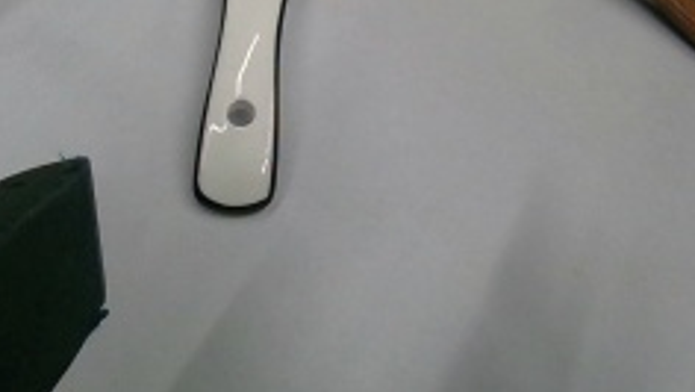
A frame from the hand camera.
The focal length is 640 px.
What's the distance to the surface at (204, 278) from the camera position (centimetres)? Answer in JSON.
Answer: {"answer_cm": 13.1}
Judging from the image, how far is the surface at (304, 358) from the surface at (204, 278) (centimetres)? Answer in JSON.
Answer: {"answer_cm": 2.6}
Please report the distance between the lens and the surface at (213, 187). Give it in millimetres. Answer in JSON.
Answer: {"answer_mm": 136}
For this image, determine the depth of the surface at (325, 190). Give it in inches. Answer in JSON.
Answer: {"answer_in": 5.7}
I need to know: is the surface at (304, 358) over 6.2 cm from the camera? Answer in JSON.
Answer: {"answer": true}
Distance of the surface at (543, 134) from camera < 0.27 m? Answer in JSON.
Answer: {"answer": true}
